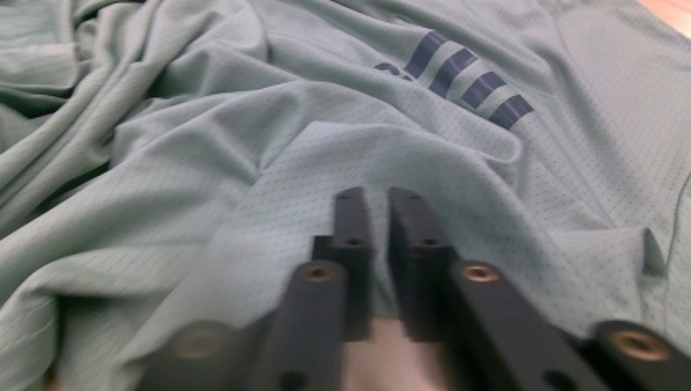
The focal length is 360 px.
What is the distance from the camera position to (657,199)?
14.6cm

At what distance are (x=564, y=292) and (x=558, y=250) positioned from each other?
1.2cm

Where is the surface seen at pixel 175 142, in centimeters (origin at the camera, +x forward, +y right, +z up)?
(13.1, -6.3, 2.0)

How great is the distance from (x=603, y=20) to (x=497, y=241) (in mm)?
221

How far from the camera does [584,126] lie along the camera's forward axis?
17.0cm

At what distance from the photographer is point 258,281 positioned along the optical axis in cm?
8.8

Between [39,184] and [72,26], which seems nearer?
[39,184]

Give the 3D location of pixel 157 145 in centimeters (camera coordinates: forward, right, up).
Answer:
(12.9, -6.9, 1.8)

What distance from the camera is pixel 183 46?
0.557ft

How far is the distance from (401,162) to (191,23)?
14.4 cm

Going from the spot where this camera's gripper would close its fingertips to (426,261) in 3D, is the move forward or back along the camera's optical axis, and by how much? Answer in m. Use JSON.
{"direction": "back", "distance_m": 0.035}

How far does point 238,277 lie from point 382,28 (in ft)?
0.526

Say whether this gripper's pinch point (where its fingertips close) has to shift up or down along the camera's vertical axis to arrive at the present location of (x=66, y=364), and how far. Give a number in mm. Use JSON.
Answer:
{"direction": "down", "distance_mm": 35}

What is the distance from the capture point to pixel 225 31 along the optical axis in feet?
0.605

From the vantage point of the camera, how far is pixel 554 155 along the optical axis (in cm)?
15.2

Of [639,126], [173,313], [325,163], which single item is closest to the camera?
[173,313]

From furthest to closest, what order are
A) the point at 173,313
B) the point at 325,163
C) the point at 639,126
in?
the point at 639,126, the point at 325,163, the point at 173,313

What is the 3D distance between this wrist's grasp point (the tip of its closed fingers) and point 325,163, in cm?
2.3

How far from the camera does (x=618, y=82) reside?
0.188 m

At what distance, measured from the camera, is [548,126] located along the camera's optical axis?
16.3 cm

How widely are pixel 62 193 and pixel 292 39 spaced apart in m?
0.121

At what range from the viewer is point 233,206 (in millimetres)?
110

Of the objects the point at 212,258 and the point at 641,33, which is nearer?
the point at 212,258

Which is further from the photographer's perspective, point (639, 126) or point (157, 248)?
point (639, 126)

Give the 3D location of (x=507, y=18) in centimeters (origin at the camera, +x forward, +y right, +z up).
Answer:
(21.5, 10.0, 10.8)

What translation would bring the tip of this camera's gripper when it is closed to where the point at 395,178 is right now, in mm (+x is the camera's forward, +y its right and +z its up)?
(4, 8, 12)

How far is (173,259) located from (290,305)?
4.5cm
